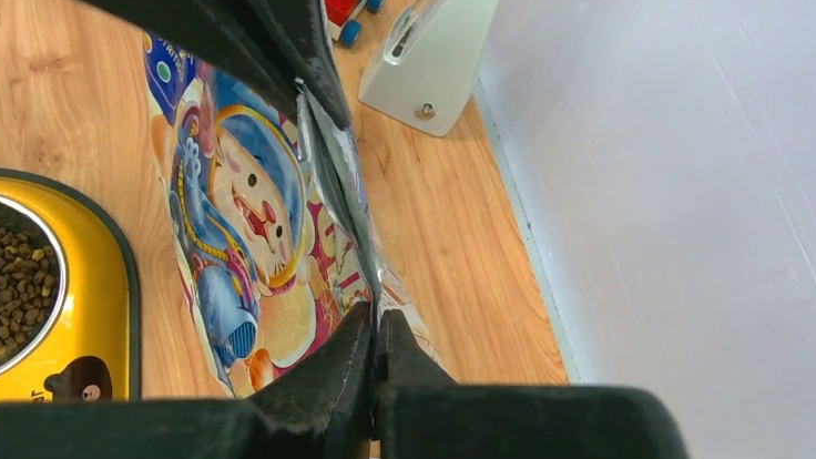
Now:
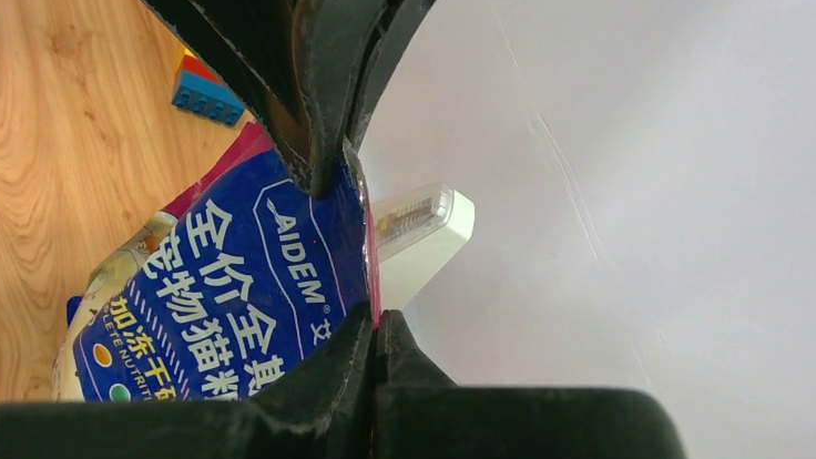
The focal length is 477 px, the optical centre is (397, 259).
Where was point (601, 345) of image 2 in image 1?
[680, 72]
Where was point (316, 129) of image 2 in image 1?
moved
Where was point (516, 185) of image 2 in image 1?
out of view
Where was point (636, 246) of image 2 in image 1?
out of view
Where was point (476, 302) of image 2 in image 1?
[557, 81]
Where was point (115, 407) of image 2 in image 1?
on the gripper
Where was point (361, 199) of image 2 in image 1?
moved
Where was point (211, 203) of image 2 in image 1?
moved
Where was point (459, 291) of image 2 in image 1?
[541, 76]
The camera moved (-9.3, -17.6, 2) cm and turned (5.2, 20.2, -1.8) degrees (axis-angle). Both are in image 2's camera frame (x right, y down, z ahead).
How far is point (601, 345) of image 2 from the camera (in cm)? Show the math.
Same point in image 1: (680, 72)
Lens distortion: small
Corrected for the turn = (680, 72) rotated by (-5.2, -20.2, 1.8) degrees = (485, 146)
Parallax in y = 146 − 345 = -199 px
Pixels from centre = 146 − 259 = -113 px
Depth = (focal length × move down − pixels from centre × move ahead) ÷ parallax = (477 × (-17.6) − (-113) × 2) ÷ (-199) = (-8395.2 − (-226)) ÷ (-199) = -8169.2 ÷ (-199) = 41.1 cm
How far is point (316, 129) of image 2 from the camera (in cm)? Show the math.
Same point in image 1: it moved, so can't triangulate
Estimated depth ≈ 11.7 cm
